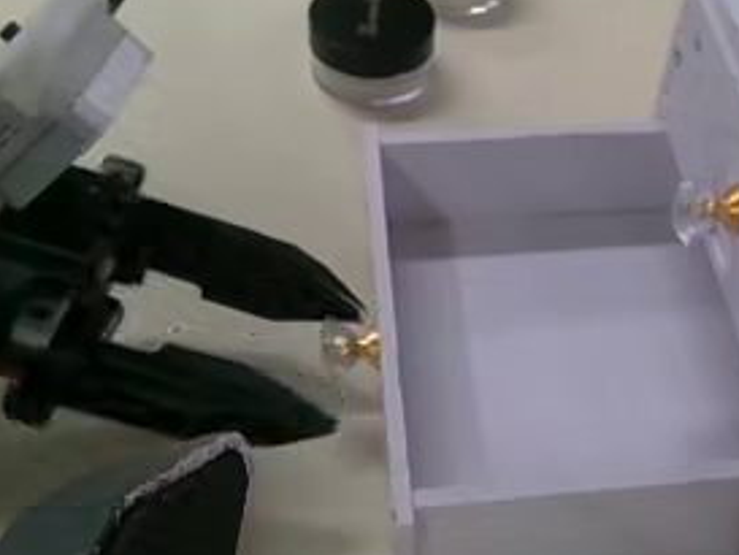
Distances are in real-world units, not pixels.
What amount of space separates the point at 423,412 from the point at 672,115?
12.4 centimetres

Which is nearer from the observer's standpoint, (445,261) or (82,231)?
(82,231)

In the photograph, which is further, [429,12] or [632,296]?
[429,12]

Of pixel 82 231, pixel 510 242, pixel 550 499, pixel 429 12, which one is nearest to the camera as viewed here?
pixel 550 499

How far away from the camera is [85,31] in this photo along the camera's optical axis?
0.899 ft

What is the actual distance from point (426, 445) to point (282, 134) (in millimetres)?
160

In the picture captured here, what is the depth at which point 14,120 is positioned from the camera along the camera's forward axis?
27.8cm

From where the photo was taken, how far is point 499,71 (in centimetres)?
47.0

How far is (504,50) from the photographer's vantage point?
1.574ft

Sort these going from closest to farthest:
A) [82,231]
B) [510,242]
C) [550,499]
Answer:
[550,499] < [82,231] < [510,242]

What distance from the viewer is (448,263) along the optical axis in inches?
14.84

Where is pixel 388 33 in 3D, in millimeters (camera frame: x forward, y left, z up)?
(442, -9, 98)

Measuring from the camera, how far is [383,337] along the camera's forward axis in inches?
11.95

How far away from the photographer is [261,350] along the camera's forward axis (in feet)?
1.193

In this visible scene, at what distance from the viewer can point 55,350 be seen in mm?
298

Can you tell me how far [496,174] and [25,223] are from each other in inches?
5.81

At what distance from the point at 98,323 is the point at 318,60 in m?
0.184

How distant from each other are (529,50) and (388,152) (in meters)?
0.156

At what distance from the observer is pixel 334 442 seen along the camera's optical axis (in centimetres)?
34.1

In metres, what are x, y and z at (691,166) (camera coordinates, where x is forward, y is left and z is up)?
(0.318, -0.098, 0.034)

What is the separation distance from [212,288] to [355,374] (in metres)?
0.055

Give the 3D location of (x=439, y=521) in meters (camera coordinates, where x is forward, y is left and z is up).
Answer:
(0.270, -0.018, -0.062)

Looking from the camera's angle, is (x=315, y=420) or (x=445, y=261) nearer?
(x=315, y=420)
